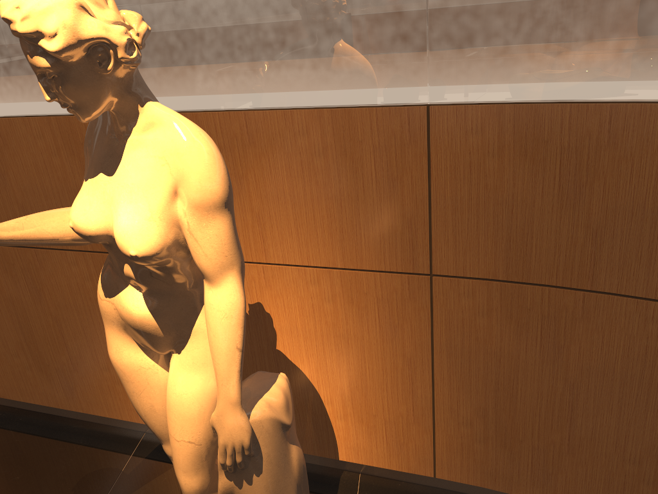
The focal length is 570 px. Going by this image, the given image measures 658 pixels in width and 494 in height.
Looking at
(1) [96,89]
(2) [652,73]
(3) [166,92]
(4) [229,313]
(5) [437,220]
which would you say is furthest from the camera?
(3) [166,92]

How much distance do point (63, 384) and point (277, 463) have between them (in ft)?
5.35

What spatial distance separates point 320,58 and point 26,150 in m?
1.18

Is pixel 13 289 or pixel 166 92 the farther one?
pixel 13 289

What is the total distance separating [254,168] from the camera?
70.4 inches

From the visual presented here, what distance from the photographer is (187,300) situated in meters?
1.32

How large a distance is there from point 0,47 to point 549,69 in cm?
174

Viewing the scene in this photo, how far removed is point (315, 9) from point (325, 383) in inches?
49.2

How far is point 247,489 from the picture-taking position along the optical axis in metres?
1.32

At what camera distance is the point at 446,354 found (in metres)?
1.85

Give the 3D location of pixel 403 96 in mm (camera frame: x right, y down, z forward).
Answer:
(202, -411, 1554)

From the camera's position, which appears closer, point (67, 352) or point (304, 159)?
point (304, 159)

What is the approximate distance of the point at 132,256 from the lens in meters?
1.14

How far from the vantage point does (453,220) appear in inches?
64.8

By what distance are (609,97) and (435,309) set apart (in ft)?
2.54

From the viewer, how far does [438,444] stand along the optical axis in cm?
201

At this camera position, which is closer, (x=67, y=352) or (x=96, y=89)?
(x=96, y=89)

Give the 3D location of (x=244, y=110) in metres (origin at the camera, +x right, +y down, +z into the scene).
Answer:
(-0.26, -0.41, 1.72)

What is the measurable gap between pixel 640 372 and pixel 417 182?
820mm

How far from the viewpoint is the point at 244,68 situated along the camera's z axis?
1668 mm

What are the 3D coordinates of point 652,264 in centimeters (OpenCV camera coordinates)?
(83, 5, 147)

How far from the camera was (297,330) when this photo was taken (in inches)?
78.8

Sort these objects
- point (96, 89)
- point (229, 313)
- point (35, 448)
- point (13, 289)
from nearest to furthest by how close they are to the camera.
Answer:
point (96, 89) → point (229, 313) → point (13, 289) → point (35, 448)
